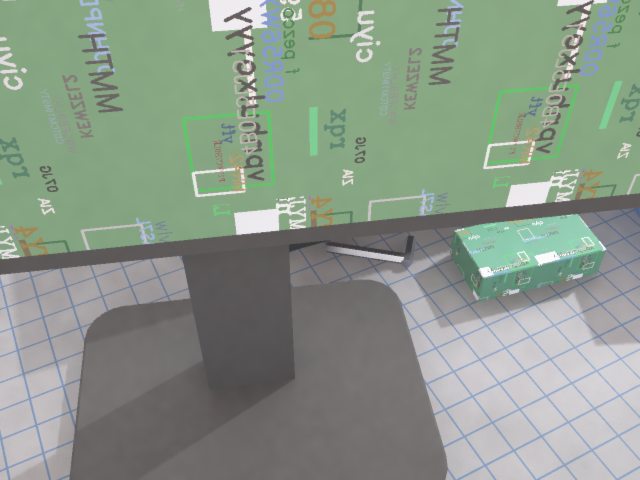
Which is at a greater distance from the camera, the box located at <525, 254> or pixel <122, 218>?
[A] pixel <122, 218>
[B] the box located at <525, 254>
[B] the box located at <525, 254>

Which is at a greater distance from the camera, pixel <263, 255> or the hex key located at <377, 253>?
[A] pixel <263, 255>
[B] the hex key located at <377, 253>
[B] the hex key located at <377, 253>

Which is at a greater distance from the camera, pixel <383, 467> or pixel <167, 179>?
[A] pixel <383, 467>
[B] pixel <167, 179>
[A] pixel <383, 467>

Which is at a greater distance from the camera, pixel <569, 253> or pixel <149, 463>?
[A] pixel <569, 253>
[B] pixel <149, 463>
[A] pixel <569, 253>

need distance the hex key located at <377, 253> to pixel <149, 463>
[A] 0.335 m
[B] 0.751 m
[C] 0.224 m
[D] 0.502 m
[C] 0.224 m

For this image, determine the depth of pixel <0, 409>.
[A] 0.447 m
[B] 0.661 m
[A] 0.447 m

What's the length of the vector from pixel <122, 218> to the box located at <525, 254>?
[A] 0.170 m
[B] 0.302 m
[B] 0.302 m

